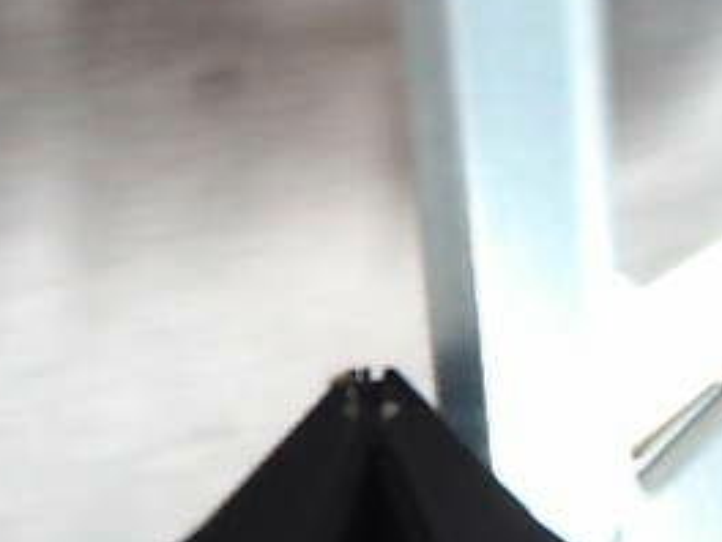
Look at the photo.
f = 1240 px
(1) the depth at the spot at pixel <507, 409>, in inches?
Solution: The range from the camera to the spot at pixel <507, 409> is 6.0 in.
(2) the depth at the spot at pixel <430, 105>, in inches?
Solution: The range from the camera to the spot at pixel <430, 105> is 5.4 in.
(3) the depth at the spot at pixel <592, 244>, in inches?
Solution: The range from the camera to the spot at pixel <592, 244> is 6.6 in.
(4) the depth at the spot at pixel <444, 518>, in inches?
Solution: The range from the camera to the spot at pixel <444, 518> is 3.9 in.
